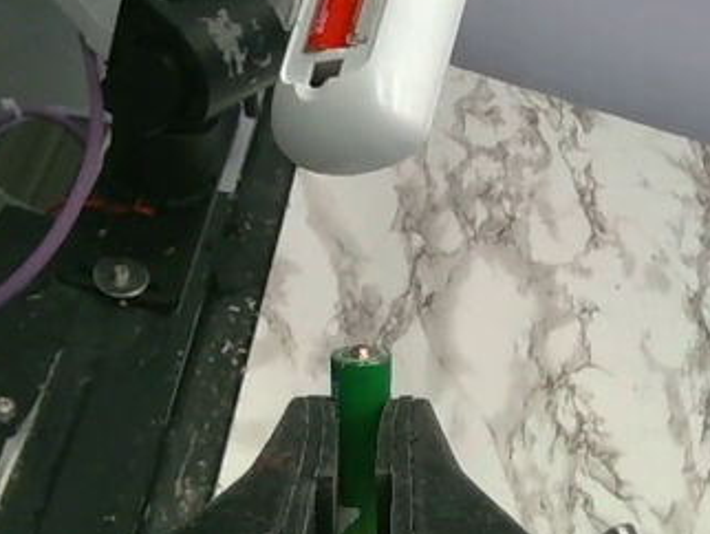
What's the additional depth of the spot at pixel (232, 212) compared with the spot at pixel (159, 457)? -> approx. 13.4 centimetres
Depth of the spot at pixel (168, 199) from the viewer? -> approx. 53.3 centimetres
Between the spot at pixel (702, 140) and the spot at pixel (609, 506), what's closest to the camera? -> the spot at pixel (609, 506)
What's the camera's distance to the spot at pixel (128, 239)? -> approx. 51.6 centimetres
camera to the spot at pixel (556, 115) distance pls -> approx. 73.8 centimetres
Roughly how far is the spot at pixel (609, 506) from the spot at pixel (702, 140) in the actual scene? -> approx. 47.2 centimetres
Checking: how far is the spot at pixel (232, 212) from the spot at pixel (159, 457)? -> approx. 18.8 centimetres
